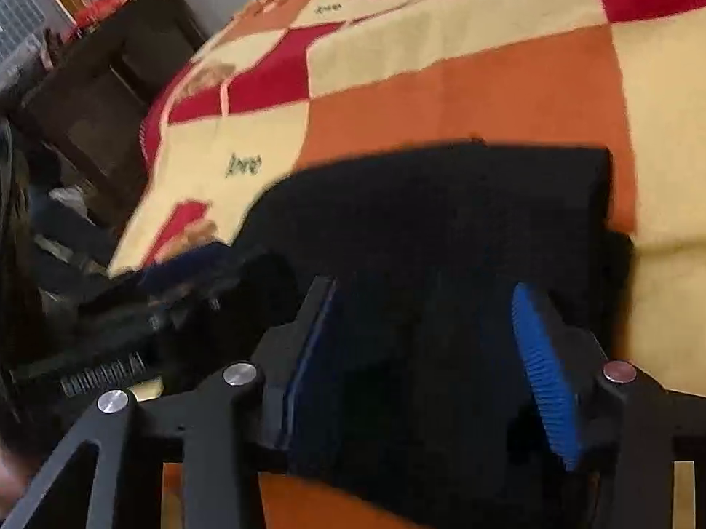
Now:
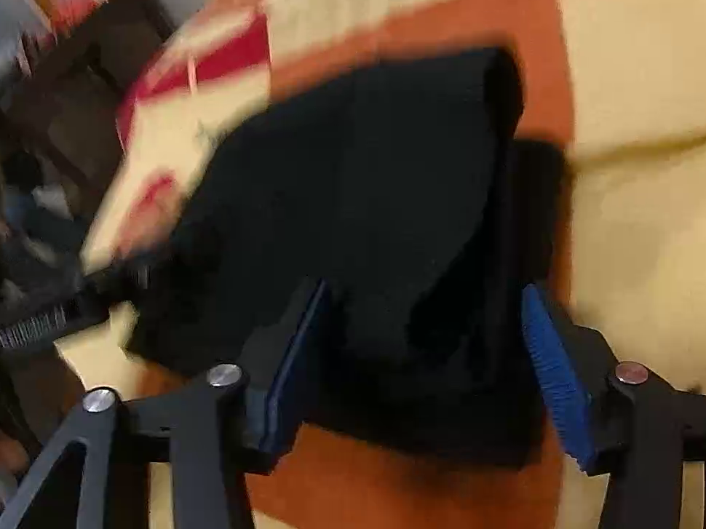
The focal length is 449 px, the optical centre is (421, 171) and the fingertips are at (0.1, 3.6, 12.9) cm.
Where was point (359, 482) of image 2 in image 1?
out of view
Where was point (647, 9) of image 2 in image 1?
out of view
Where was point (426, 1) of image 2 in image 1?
[481, 53]
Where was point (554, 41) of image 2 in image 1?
[615, 110]
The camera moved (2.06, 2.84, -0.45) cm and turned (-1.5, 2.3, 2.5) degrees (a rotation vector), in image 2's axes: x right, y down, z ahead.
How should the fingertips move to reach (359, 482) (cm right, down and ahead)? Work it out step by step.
Match in image 1: out of view, so can't triangulate
Estimated depth ≈ 13.3 cm
Right of the camera ≈ -2.3 cm
Down from the camera ≈ 11.3 cm
From the fingertips = (right, down, depth) - fingertips = (-2.3, 11.3, 13.3) - (0.1, 3.6, 12.9) = (-2.4, 7.7, 0.4) cm
Is that point where the fingertips would close? no
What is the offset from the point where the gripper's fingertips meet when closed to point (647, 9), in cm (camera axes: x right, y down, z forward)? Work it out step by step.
Match in image 1: out of view, so can't triangulate
Estimated depth ≈ 21.5 cm
Right of the camera ≈ 12.5 cm
Down from the camera ≈ -9.0 cm
From the fingertips = (right, down, depth) - fingertips = (12.5, -9.0, 21.5) - (0.1, 3.6, 12.9) = (12.4, -12.6, 8.6) cm
Is that point where the fingertips would close? no
